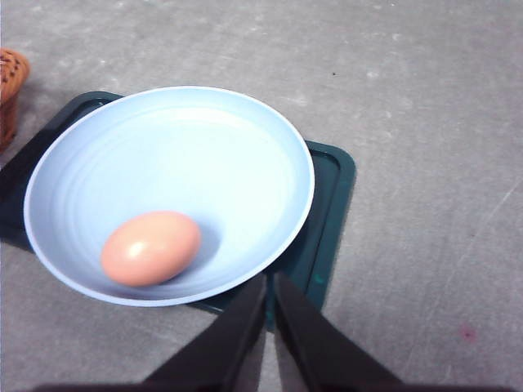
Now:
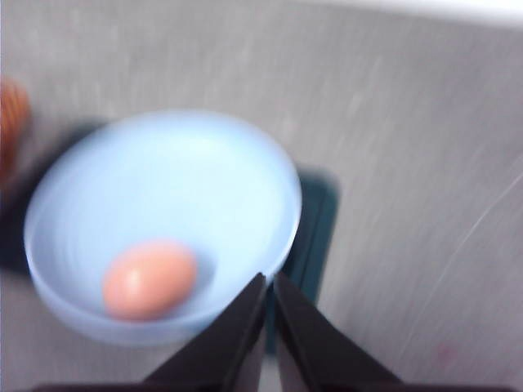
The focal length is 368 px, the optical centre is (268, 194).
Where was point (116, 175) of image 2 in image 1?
[119, 149]
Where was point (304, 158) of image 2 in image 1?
[316, 133]
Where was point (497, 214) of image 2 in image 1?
[521, 193]
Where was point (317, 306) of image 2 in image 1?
[329, 286]
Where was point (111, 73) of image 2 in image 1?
[116, 46]
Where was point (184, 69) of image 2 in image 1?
[191, 42]
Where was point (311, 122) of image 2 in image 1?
[324, 97]
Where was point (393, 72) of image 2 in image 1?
[411, 46]
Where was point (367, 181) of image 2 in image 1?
[383, 158]
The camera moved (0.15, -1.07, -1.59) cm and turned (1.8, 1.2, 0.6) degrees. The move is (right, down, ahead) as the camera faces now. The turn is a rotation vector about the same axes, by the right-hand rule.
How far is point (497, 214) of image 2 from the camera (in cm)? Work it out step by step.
Match in image 1: (521, 193)
Lens distortion: small
With the camera's turn undone = (521, 193) rotated by (-1.8, -1.2, -0.6) degrees = (510, 202)
Shift in x = 510 − 497 = 13 px
Pixels from centre = 510 − 268 = 242 px
Depth = (focal length × move right − pixels from centre × move ahead) / shift = (368 × 0.15 − 242 × (-1.59)) / 13 = (55.2 − (-384.78)) / 13 = 439.98 / 13 = 33.8 cm
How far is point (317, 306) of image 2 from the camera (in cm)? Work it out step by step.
Match in image 1: (329, 286)
Lens distortion: small
With the camera's turn undone = (329, 286) rotated by (-1.8, -1.2, -0.6) degrees = (323, 297)
Shift in y = 297 − 306 = -9 px, too small to triangulate
Estimated depth ≈ 27.1 cm
